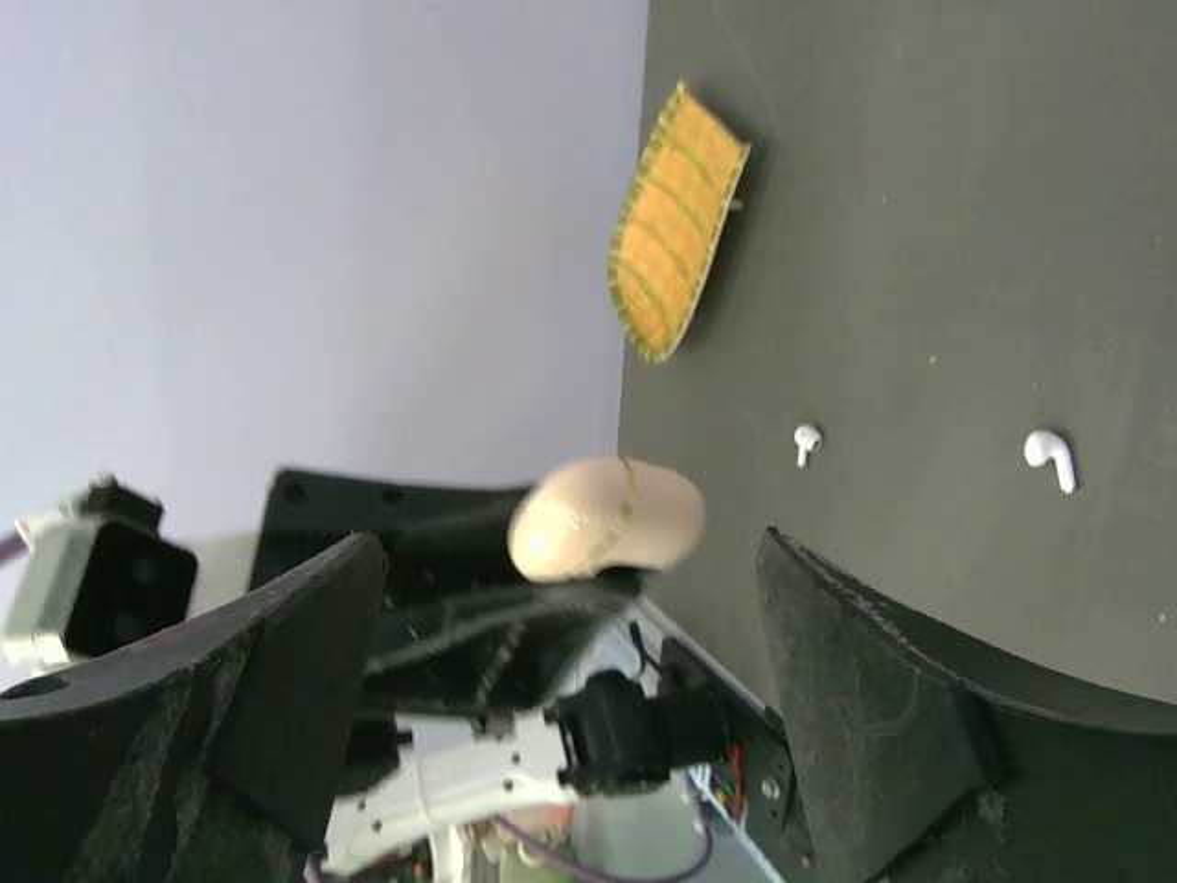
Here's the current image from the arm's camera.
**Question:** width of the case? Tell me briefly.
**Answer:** 2.8 centimetres wide.

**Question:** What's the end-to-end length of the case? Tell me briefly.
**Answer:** It's 5.2 centimetres long.

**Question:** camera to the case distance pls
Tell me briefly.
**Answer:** Somewhere near 17.7 centimetres.

